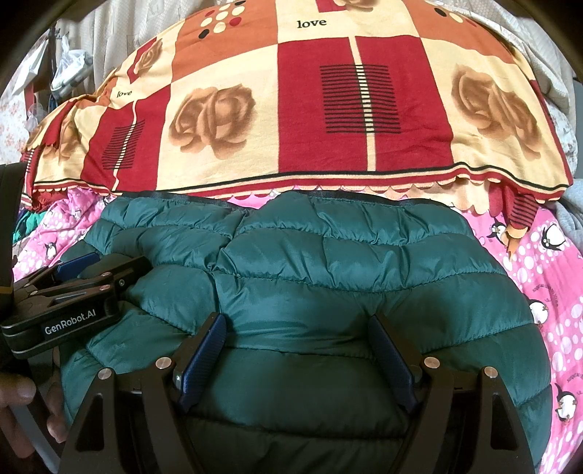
**If I'm looking through this camera, how far away is point (222, 109)?**
Around 325 mm.

**If I'm looking through this camera, how far away is point (154, 344)?**
Around 102 mm.

**Depth check: is point (349, 380) in front of point (171, 238) from the camera's point of view? (yes/no)**
Yes.

**Tell me the distance from the viewpoint to point (427, 341).**
Around 98 mm.

